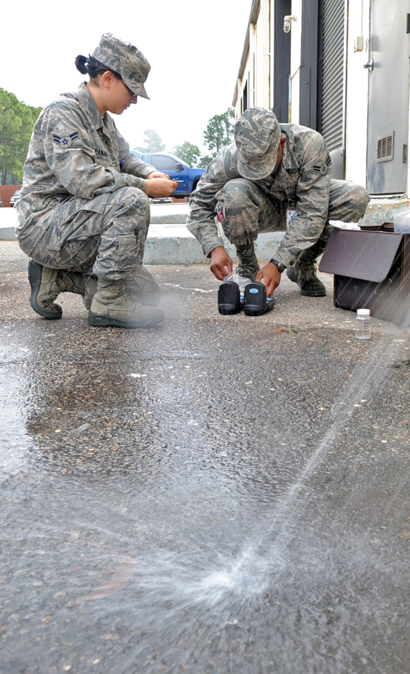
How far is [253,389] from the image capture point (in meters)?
2.04

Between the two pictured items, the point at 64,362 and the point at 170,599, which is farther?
the point at 64,362

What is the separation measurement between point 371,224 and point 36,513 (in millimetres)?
3827

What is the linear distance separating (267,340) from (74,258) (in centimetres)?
101

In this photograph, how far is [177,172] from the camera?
62.7 ft

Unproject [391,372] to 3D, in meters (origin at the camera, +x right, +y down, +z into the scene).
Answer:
(0.67, 0.13, 2.19)

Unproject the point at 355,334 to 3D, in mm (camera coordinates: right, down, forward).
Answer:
(669, -10, 2701)

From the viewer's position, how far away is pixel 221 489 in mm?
1357

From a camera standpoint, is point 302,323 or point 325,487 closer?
point 325,487

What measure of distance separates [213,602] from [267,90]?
12.7 m

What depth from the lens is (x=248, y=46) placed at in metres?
16.9

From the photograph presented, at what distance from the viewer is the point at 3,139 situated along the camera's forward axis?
5394cm

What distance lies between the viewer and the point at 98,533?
118 cm

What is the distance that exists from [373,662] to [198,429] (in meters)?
0.90

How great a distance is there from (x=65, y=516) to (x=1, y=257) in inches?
192

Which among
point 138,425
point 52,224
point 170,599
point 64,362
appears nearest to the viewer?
point 170,599

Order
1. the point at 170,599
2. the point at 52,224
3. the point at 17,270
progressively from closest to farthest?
1. the point at 170,599
2. the point at 52,224
3. the point at 17,270

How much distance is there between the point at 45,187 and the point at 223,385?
57.7 inches

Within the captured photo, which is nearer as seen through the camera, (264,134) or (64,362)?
(64,362)

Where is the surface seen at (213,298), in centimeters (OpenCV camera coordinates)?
(5, -23, 370)

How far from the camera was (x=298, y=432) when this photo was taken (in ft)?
5.49

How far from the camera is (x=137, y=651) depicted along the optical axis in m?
0.89

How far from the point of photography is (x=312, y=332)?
109 inches
